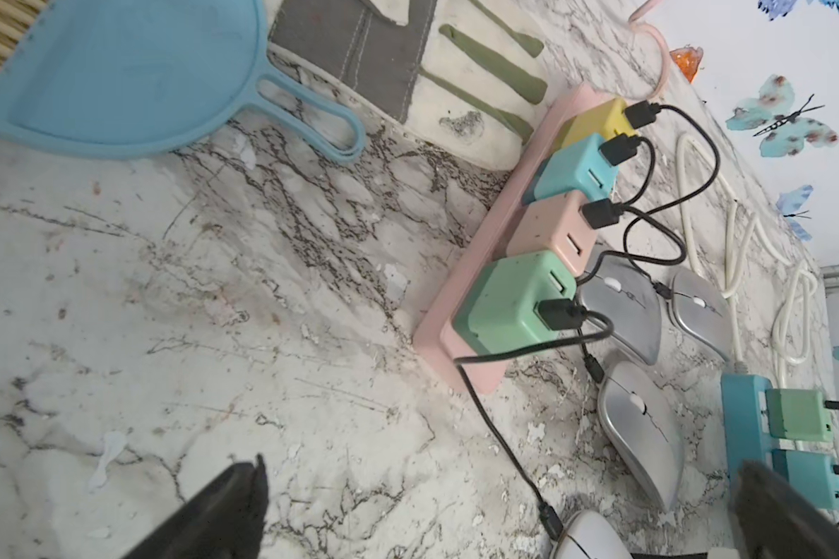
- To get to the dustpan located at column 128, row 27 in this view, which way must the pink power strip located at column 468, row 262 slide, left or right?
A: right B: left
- B
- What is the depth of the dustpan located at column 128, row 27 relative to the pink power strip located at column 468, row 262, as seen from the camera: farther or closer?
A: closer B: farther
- A
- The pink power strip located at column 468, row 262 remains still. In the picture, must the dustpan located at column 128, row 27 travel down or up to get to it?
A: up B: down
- B
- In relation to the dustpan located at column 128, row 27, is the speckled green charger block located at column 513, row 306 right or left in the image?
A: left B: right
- B
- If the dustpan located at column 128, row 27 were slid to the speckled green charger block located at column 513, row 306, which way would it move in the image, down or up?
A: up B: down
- B
